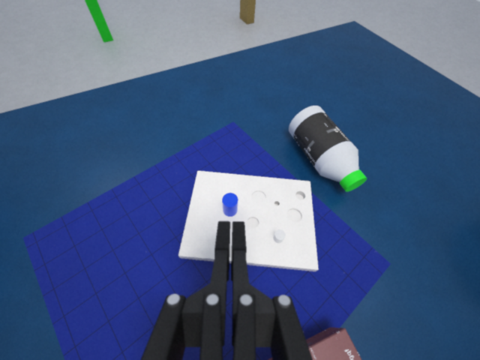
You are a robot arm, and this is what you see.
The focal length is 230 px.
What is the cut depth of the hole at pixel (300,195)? 0.9 cm.
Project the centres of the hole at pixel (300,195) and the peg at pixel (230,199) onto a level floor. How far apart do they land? 9.6 cm.
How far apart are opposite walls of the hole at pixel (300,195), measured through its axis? 1.3 cm.
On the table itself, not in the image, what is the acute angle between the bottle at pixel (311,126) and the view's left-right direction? 67°.
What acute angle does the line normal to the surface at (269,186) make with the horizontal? 90°.
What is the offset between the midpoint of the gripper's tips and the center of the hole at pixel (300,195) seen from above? 13.2 cm.
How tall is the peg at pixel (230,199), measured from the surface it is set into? 2.8 cm.
